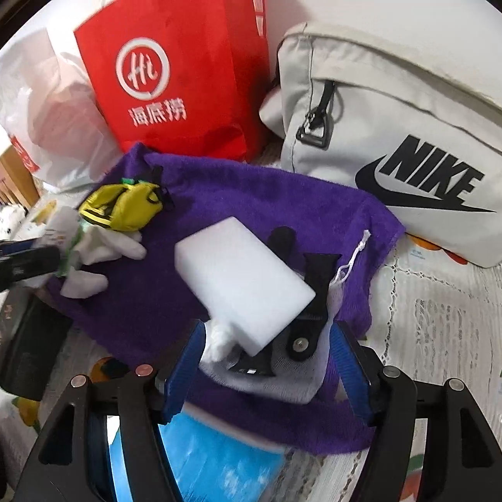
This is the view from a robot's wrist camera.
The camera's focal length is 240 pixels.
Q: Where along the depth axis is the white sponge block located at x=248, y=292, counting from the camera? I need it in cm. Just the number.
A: 14.0
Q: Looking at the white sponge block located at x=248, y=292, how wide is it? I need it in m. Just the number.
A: 0.056
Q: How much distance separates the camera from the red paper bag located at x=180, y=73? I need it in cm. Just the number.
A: 18.2
